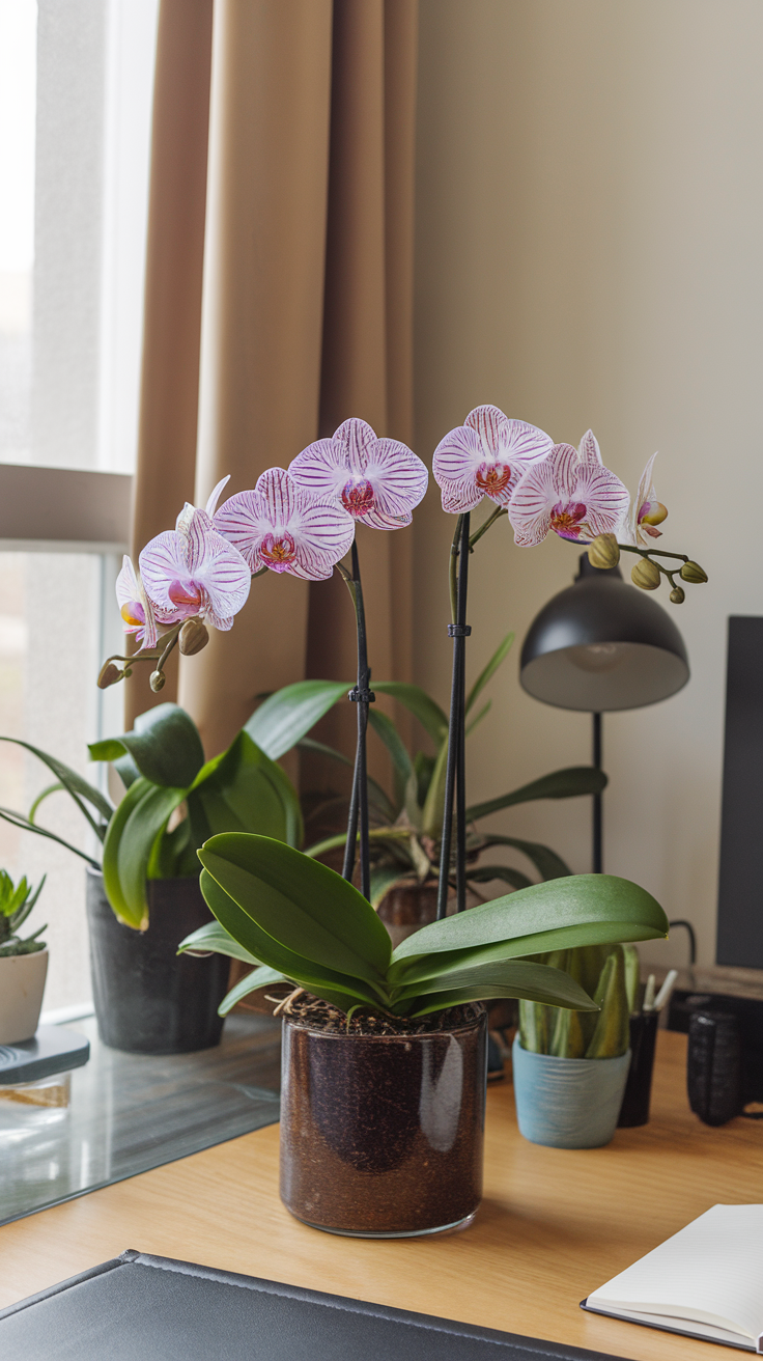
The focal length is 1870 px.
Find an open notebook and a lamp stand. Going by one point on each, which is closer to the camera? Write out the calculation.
Open notebook: pixel (698, 1281), depth ~ 113.0 cm
Lamp stand: pixel (597, 799), depth ~ 174.0 cm
Compare the depths: 113.0 < 174.0
Answer: open notebook
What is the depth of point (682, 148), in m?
1.738
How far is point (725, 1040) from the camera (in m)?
1.433
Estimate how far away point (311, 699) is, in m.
1.549
